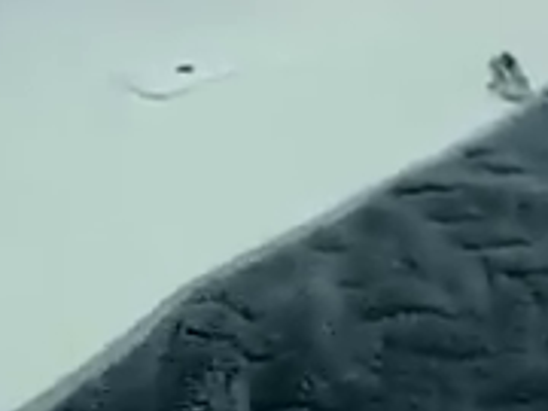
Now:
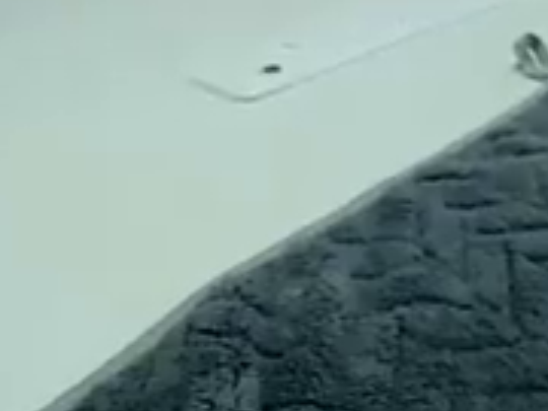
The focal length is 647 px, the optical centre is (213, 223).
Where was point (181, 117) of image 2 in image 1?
[111, 110]
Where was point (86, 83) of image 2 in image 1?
[27, 74]
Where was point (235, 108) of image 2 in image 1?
[164, 103]
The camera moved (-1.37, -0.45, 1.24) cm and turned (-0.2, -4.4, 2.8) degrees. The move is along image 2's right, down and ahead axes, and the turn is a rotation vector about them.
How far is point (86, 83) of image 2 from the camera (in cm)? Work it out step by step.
In image 1: (27, 74)
Lens distortion: too large to triangulate
Estimated depth ≈ 37.3 cm
